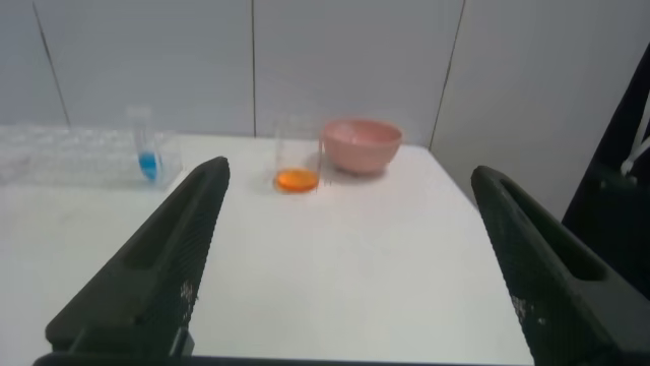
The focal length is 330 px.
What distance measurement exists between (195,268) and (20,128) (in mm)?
869

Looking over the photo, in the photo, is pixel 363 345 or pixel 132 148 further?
pixel 132 148

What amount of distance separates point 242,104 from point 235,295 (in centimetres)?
47.5

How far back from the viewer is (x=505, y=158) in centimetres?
77.5

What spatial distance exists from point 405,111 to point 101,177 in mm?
587

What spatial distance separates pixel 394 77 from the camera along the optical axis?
68.4 cm

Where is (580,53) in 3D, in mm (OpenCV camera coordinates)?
(526, -271, 665)

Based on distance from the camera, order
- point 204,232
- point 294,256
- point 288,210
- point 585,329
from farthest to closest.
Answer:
point 288,210 > point 294,256 > point 204,232 > point 585,329

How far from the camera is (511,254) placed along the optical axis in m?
0.090

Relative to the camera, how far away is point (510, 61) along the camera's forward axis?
2.205 feet

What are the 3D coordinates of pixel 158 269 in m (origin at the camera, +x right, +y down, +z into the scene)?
(-0.035, 0.018, 0.071)

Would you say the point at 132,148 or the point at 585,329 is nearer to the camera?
the point at 585,329

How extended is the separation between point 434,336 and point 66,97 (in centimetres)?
81.1

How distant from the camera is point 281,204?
0.493 metres

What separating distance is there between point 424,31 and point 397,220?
1.313ft

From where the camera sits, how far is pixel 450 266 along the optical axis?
394 millimetres

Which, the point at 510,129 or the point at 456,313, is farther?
the point at 510,129

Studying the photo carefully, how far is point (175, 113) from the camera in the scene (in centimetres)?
70.9

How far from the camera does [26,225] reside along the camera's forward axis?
412 mm

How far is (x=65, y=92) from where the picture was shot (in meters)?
0.677

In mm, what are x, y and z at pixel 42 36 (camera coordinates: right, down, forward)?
(-540, -289, 628)

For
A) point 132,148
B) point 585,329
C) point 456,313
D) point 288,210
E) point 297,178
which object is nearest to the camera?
point 585,329

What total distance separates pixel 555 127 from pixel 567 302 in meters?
0.839
